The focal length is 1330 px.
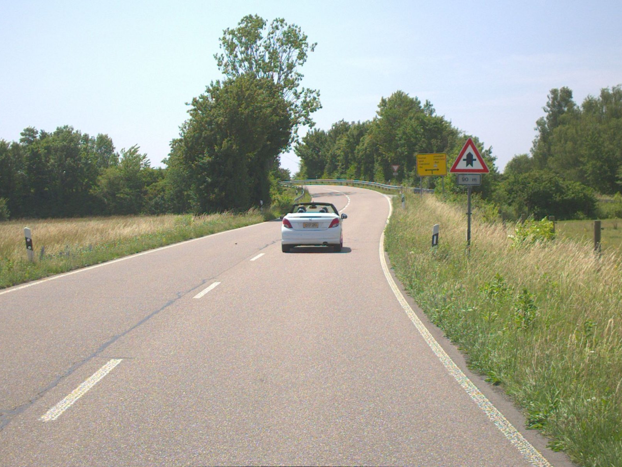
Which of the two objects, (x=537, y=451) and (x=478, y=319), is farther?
(x=478, y=319)

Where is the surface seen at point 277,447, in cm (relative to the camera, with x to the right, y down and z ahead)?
(-21, 135, 848)

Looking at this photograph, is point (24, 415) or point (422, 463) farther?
point (24, 415)

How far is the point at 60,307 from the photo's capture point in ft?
63.1

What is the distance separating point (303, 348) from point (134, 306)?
5.82 meters

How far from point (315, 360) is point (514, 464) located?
5247 mm

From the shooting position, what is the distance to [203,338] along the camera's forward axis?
49.2ft

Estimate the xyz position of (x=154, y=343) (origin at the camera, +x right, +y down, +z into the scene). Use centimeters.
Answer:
(-172, 119, 1461)

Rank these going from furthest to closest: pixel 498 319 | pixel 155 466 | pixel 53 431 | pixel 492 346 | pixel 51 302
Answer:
pixel 51 302, pixel 498 319, pixel 492 346, pixel 53 431, pixel 155 466

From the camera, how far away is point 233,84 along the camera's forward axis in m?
78.5

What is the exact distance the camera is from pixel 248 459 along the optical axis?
8.12 metres

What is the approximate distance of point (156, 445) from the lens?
8.53 meters

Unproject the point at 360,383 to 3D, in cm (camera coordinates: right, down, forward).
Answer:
(43, 129, 1160)

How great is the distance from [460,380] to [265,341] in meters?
3.47

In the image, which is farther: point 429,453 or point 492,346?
point 492,346

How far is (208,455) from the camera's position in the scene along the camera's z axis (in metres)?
8.24

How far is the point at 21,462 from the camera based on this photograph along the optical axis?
25.8ft

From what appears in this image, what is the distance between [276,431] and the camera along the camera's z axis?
911 centimetres

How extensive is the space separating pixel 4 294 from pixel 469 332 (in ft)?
31.4

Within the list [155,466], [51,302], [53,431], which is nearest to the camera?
[155,466]

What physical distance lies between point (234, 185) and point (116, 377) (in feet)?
208

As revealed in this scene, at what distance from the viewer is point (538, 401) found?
10043 millimetres

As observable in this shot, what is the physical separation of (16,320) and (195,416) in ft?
26.7
